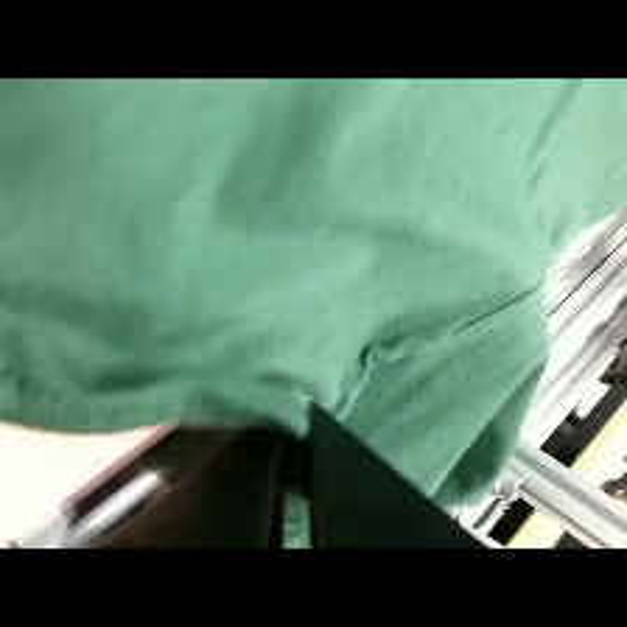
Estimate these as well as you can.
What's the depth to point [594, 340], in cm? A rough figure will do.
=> 54 cm
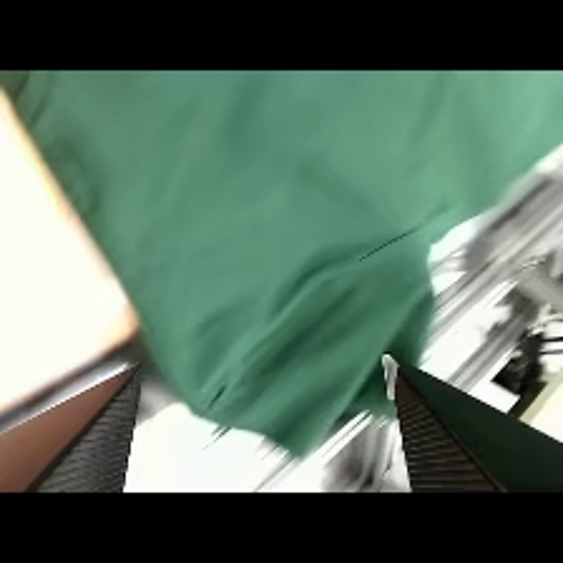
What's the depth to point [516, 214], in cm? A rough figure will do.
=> 49 cm
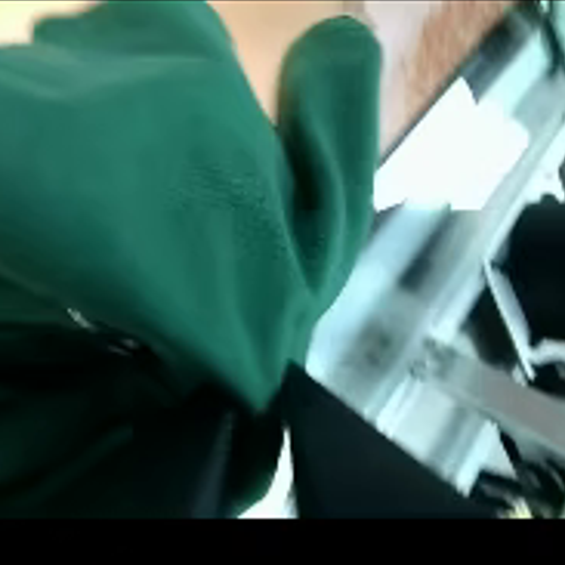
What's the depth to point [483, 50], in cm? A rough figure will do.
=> 65 cm
